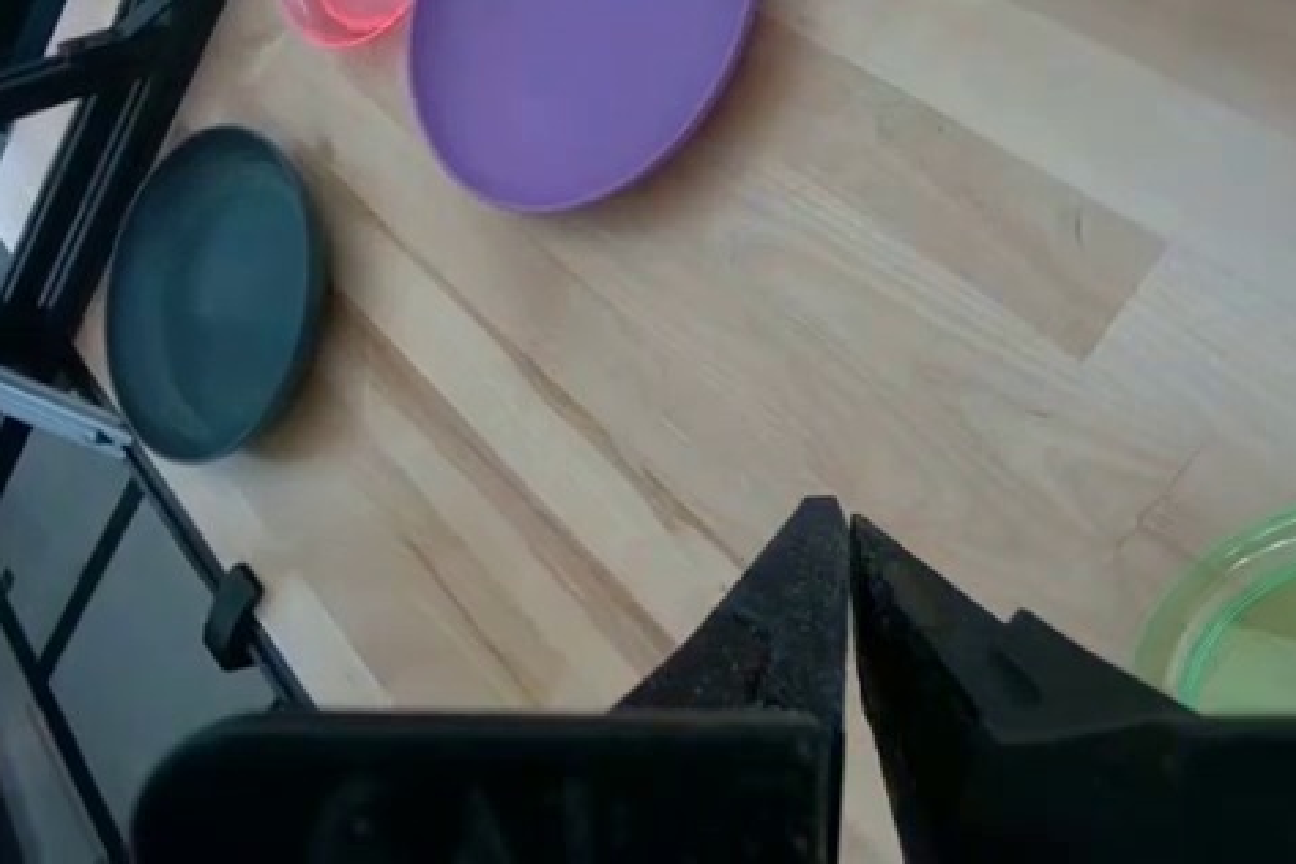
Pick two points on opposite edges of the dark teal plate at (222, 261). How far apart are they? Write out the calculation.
Actual span: about 18.8 cm
Opposite edges: (216, 129), (216, 455)
Span in the image = 455 - 129 = 326 px
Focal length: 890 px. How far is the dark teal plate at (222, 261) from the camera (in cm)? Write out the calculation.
Depth = focal length * actual span / span in the image = 890 * 18.8 / 326 = 51.3 cm
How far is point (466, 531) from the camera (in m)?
0.428
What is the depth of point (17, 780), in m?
2.179
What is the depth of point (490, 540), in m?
0.421
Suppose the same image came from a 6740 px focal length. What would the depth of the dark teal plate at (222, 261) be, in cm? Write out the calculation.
Depth = focal length * actual span / span in the image = 6740 * 18.8 / 326 = 388.7 cm
